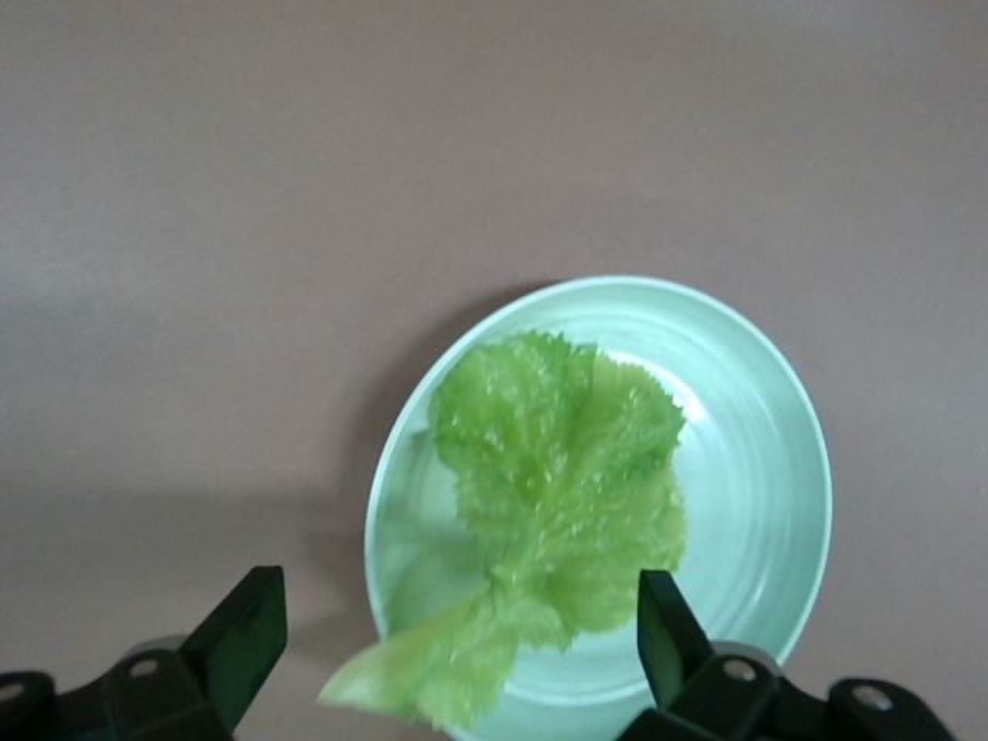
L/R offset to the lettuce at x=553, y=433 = right by 31 mm
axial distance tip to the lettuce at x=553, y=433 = 72 mm
